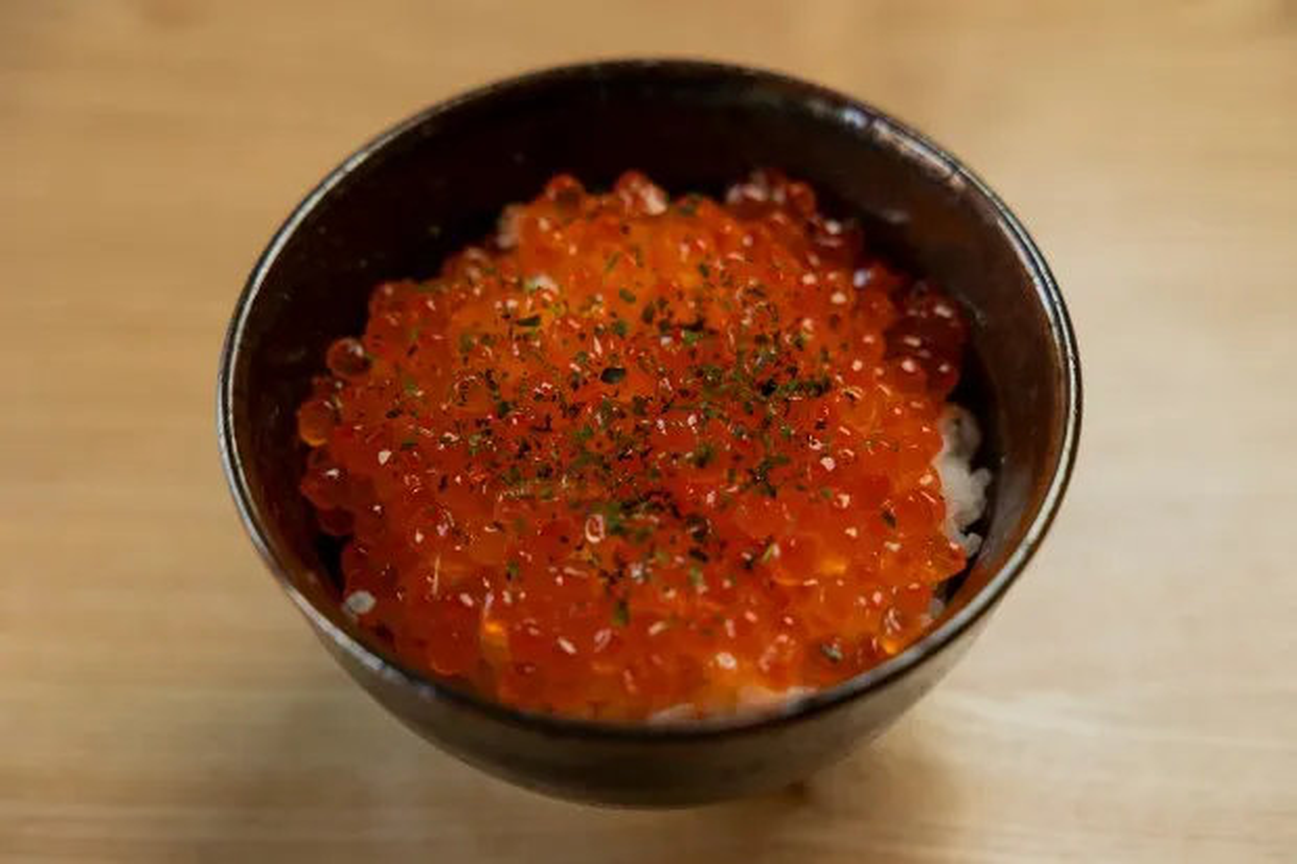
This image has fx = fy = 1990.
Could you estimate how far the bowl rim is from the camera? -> around 9.5 inches
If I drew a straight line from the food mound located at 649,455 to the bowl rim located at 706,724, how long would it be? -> around 1.9 inches
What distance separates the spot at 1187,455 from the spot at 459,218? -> around 5.2 inches
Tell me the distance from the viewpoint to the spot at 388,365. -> around 11.8 inches
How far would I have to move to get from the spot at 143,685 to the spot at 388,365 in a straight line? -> around 2.6 inches
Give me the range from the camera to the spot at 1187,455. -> around 13.6 inches
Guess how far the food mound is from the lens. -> around 10.9 inches
